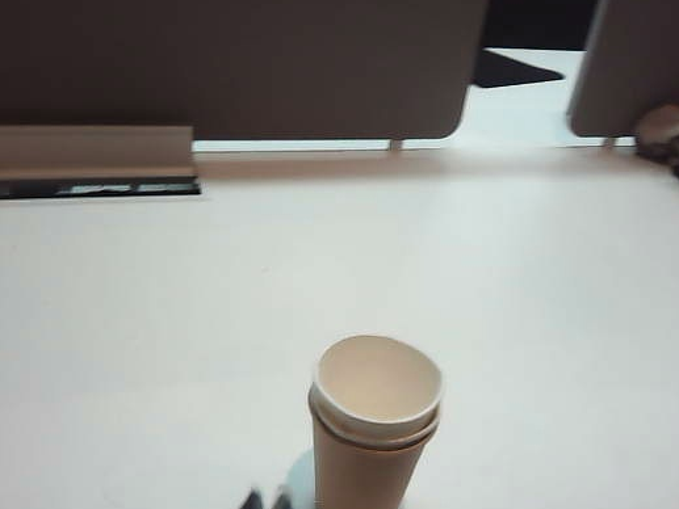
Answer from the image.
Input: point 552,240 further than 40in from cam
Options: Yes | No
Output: No
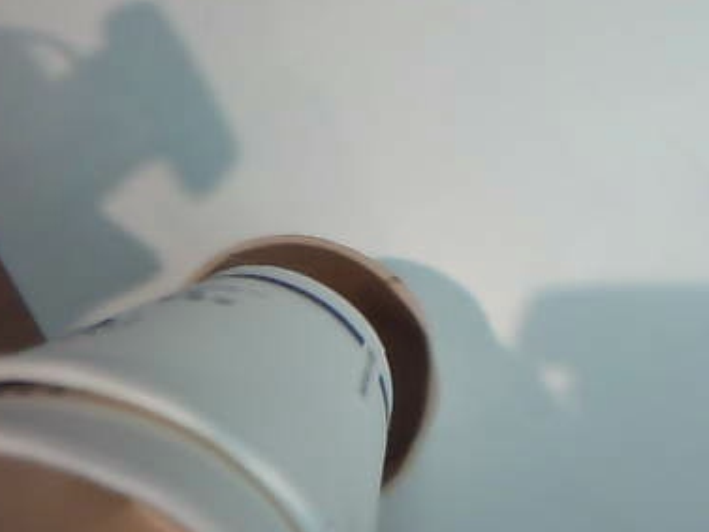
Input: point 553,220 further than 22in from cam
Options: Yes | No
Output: No
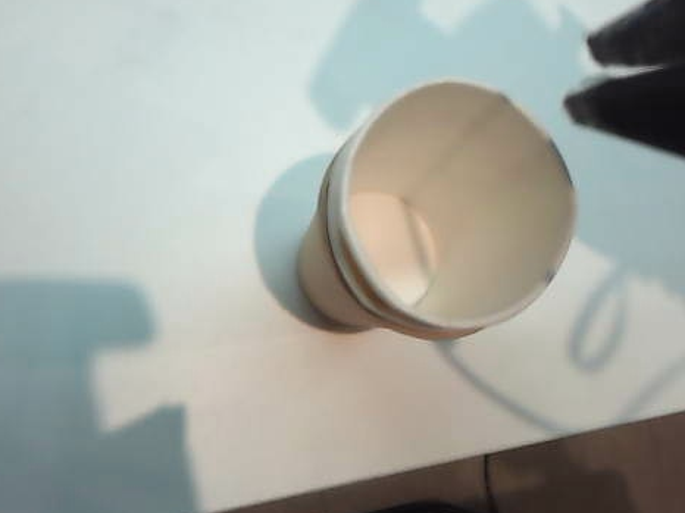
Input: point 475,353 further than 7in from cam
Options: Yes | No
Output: Yes
